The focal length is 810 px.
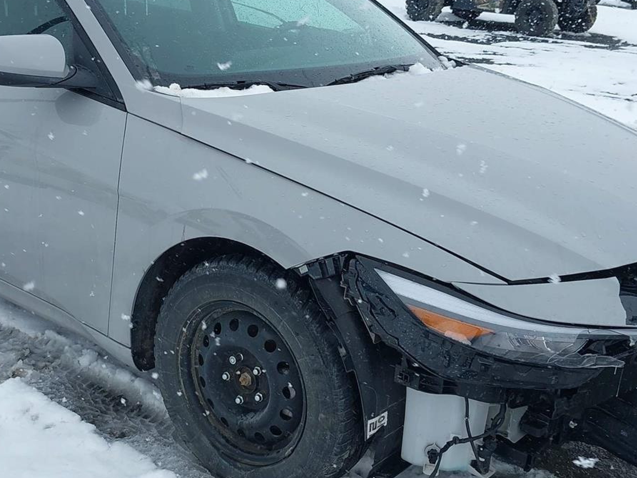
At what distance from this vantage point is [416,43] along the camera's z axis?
343cm

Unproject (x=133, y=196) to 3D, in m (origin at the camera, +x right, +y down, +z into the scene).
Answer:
(-0.56, -0.13, 2.39)

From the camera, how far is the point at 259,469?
2.33 meters

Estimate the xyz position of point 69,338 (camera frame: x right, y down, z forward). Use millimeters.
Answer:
(-1029, 413, 3257)

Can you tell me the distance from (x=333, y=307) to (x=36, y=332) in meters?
1.76

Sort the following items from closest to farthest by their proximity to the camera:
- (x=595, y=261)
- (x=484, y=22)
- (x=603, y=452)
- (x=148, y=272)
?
(x=595, y=261), (x=148, y=272), (x=603, y=452), (x=484, y=22)

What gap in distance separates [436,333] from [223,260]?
66 cm

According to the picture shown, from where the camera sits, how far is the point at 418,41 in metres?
3.46

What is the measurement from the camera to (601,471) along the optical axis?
2.74 m

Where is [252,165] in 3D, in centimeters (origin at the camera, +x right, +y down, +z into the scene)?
(-18, -20, 220)

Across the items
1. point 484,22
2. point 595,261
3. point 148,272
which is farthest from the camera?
point 484,22

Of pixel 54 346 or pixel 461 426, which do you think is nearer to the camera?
pixel 461 426

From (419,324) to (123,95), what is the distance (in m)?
1.16

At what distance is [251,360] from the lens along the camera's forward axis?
2.28 metres

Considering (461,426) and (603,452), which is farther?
(603,452)

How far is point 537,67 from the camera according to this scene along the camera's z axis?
10534 millimetres

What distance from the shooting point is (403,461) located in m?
2.27

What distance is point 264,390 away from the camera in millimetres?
2281

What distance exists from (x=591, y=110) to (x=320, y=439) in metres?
1.76

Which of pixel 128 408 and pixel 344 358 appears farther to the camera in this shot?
pixel 128 408

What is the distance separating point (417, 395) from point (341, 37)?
1.52 m

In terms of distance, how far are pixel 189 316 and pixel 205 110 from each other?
1.99 feet

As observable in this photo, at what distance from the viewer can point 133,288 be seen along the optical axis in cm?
246
